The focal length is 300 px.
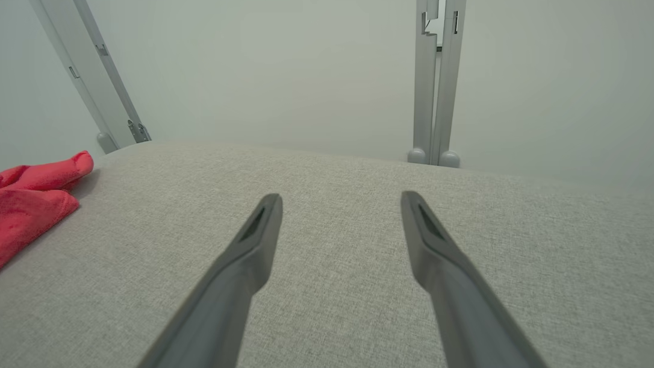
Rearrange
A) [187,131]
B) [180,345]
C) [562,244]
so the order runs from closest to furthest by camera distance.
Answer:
[180,345] → [562,244] → [187,131]

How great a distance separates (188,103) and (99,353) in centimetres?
83.3

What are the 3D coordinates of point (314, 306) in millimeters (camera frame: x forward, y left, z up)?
(202, 8, -82)

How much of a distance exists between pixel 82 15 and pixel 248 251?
120.3 cm

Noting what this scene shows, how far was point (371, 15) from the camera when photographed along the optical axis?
537mm

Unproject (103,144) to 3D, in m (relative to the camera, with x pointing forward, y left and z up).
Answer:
(0.997, 0.754, 0.132)

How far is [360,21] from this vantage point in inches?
21.70

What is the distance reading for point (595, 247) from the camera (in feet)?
0.708

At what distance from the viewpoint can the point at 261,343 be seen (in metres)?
0.186

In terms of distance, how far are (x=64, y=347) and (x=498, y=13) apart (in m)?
0.644

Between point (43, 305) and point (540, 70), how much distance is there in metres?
0.683

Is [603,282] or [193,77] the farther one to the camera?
[193,77]

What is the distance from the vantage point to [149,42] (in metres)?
0.834

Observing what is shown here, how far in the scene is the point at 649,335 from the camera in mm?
158

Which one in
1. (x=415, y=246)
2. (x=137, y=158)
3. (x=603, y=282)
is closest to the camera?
(x=415, y=246)

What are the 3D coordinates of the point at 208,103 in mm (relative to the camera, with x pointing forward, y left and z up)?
(858, 341, 234)

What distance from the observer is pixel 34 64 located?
801 millimetres

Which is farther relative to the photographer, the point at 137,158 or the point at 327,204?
the point at 137,158

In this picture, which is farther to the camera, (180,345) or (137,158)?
(137,158)

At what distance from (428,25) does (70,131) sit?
1.053m

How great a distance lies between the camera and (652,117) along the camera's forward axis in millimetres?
430

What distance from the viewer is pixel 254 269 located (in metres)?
0.082

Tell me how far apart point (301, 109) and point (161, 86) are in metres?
0.506
